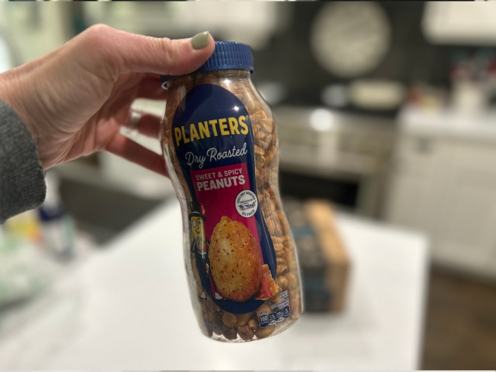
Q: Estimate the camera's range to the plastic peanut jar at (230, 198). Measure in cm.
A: 29.4
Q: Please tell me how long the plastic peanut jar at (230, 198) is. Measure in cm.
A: 19.1
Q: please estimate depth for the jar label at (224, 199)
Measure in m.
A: 0.294
